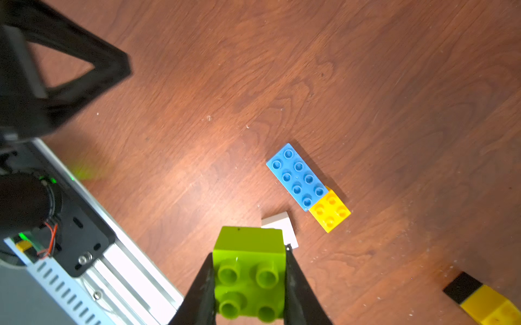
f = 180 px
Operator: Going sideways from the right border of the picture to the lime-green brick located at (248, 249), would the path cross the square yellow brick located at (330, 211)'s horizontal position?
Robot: Yes
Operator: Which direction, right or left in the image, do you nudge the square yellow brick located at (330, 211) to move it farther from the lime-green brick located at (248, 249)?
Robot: Right
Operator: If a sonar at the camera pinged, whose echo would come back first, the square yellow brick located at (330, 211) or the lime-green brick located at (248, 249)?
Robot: The lime-green brick
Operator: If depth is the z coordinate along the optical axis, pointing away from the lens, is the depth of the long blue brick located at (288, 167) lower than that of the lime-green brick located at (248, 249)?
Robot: No
